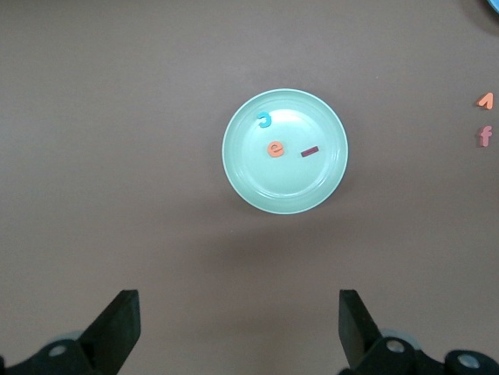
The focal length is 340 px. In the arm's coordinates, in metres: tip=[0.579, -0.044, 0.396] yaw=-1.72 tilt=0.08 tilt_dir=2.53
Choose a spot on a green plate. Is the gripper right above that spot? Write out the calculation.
Green plate: at (287, 183)
Spot straight below the gripper: (263, 169)
Gap right in the image ≈ 0.038 m
Gap up in the image ≈ -0.023 m
Image right, in the arm's axes = (cos(yaw), sin(yaw)) = (cos(-1.72), sin(-1.72)) = (-0.149, -0.989)
Image up, in the arm's axes = (-sin(yaw), cos(yaw)) = (0.989, -0.149)
Move = gap right × image right + gap up × image up = 0.038 × (-0.149, -0.989) + (-0.023) × (0.989, -0.149) = (-0.028, -0.034) m
Target = tip + move = (0.579, -0.044) + (-0.028, -0.034) = (0.551, -0.078) m
Distance to move = √((-0.028)² + (-0.034)²) = 0.044 m
Lined up (within 0.02 m)? 0.044 ≥ 0.02, so no
